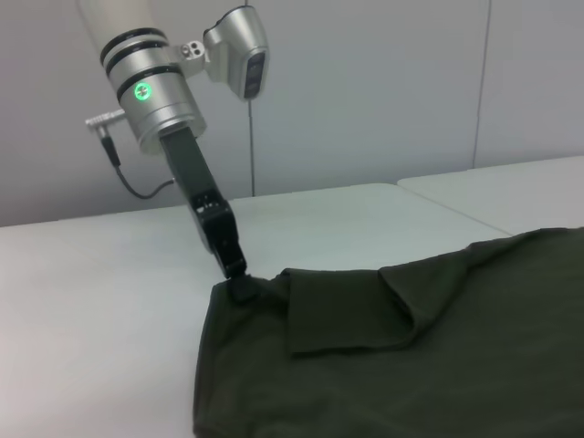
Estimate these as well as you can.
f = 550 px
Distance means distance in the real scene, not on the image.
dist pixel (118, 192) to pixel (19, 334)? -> 35.7 centimeters.
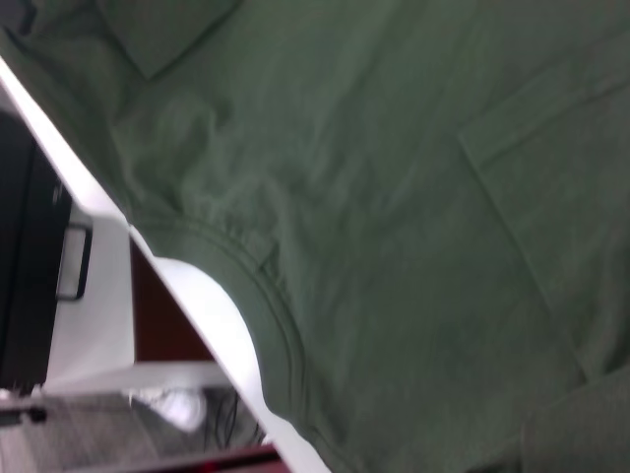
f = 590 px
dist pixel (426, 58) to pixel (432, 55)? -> 0.3 centimeters.
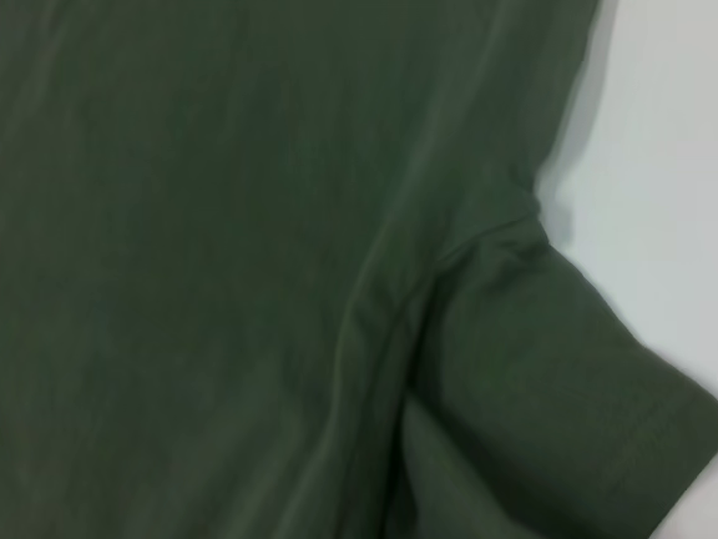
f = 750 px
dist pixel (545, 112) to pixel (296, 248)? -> 10.4 centimeters.
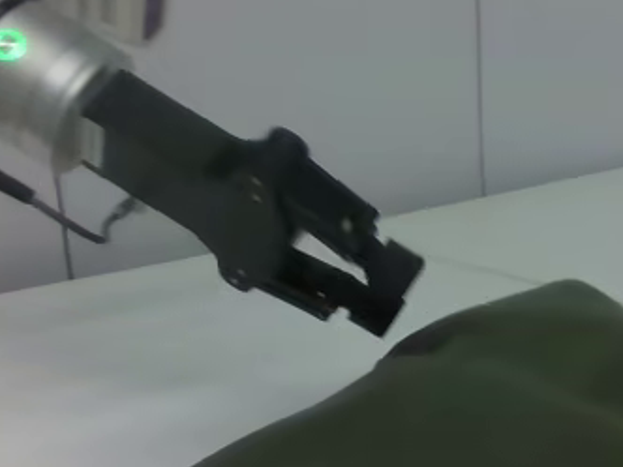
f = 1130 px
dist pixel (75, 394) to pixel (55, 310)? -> 17.6 centimeters.
